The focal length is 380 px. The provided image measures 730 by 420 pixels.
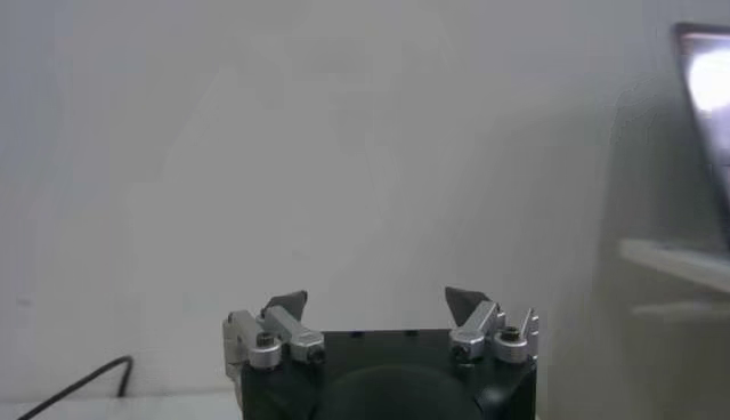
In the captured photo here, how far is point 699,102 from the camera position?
0.398 metres

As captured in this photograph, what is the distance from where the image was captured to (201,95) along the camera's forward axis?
422 millimetres

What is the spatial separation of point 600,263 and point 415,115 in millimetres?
328

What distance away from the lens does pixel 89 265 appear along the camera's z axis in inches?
17.49

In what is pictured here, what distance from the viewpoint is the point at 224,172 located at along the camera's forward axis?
1.445ft

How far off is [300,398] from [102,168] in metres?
0.425

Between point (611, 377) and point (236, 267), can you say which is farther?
point (611, 377)

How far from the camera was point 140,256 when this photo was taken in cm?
44.9

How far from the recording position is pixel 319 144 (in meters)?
0.447

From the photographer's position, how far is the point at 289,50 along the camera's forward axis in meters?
0.423

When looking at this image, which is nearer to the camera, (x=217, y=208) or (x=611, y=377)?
(x=217, y=208)

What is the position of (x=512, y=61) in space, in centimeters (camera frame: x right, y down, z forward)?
(17.7, -19.0, 45.6)

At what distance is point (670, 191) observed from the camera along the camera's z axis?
51.2 centimetres

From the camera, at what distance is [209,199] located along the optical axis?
44.4 centimetres

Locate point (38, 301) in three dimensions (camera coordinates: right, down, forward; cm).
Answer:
(-39.6, 10.2, 44.7)

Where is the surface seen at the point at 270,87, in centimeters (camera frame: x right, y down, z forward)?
(-11.0, -14.8, 42.8)

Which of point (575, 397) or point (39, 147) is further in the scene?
point (575, 397)

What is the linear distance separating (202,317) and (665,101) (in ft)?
2.173

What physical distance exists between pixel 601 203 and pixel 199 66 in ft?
1.746

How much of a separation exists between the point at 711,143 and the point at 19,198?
2.480ft

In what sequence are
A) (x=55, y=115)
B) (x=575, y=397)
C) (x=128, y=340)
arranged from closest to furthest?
(x=55, y=115) → (x=128, y=340) → (x=575, y=397)

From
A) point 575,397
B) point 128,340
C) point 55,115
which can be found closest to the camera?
point 55,115

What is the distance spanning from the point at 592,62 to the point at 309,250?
1.403 feet
